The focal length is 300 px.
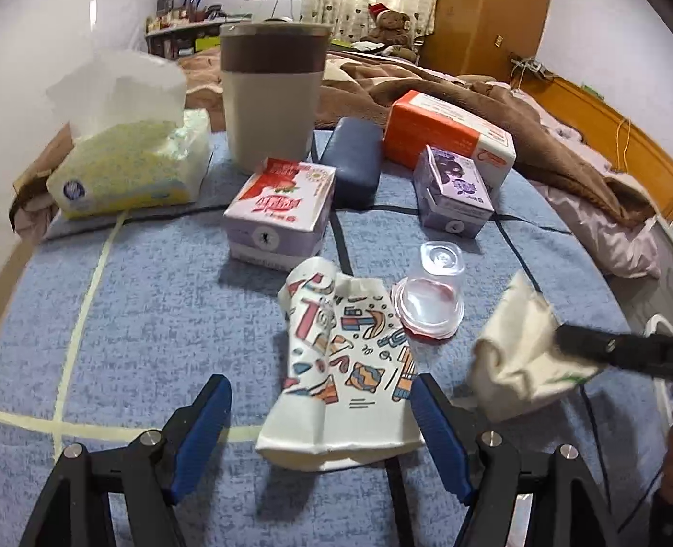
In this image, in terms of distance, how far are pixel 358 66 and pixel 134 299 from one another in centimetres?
96.7

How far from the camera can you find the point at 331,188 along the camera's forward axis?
18.3cm

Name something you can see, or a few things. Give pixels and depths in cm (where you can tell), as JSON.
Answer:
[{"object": "purple carton", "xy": [454, 191], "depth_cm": 20.0}, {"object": "mat", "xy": [156, 316], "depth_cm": 13.7}, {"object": "orange-white box", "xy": [449, 133], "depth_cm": 23.7}, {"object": "red-and-purple carton", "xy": [281, 210], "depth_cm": 15.4}, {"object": "blue case", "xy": [353, 162], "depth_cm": 22.7}, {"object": "upturned clear plastic cup", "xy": [435, 292]}]

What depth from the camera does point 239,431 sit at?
0.108 m

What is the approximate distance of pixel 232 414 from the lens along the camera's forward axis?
0.113 metres

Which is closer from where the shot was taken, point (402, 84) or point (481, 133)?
point (481, 133)

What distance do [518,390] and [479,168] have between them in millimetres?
215

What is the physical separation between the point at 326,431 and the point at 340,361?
3.0cm

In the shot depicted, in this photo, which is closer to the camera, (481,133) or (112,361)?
(112,361)

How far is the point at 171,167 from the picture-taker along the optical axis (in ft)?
0.559

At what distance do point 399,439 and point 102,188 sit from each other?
0.247m

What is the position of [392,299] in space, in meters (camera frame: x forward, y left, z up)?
(0.167, -0.032, -0.015)

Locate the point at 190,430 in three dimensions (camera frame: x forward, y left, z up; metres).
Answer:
(0.071, 0.043, -0.046)

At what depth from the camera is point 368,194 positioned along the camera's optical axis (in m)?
0.216

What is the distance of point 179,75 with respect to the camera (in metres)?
0.156

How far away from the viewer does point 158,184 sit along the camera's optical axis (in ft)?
0.579

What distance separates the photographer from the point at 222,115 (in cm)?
45.1
